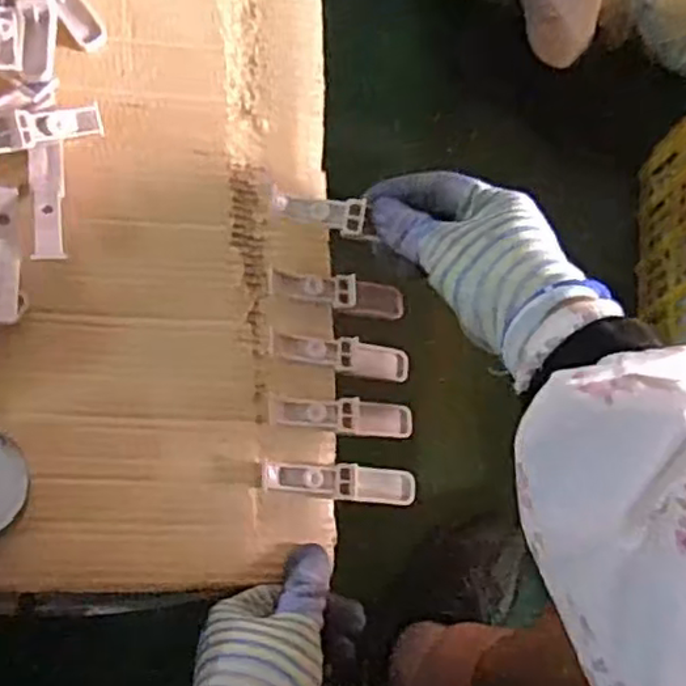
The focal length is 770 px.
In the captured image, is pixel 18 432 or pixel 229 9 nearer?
pixel 18 432

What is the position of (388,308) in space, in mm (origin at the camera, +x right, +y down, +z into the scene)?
(25, -20, 524)

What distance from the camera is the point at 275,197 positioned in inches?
18.85

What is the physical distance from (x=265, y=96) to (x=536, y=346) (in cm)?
25.3

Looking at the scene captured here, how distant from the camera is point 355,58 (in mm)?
925

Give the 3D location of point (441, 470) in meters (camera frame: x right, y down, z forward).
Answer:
(0.086, 0.120, 0.729)

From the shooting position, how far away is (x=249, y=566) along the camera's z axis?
17.51 inches

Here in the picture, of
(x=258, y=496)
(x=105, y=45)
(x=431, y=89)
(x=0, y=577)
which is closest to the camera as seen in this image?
(x=0, y=577)

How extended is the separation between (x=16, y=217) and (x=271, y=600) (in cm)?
27.0

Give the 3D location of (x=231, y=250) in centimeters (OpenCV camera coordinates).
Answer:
(-7.4, -5.7, 49.1)

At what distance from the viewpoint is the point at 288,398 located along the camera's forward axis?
0.47 meters

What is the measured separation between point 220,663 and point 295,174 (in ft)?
1.01

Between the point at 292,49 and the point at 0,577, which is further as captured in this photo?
the point at 292,49

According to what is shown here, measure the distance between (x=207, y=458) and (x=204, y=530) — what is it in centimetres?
4.3

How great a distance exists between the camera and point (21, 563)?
40.3cm

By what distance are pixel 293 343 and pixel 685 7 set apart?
2.093ft

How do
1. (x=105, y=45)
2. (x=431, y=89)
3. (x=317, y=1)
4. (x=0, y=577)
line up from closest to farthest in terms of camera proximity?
(x=0, y=577) < (x=105, y=45) < (x=317, y=1) < (x=431, y=89)

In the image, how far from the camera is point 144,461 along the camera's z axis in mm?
442

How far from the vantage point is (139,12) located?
20.47 inches

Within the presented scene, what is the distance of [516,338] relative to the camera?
42.3cm

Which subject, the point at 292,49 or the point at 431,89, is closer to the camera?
the point at 292,49

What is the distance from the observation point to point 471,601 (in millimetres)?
696

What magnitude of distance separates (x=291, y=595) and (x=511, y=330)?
0.19m
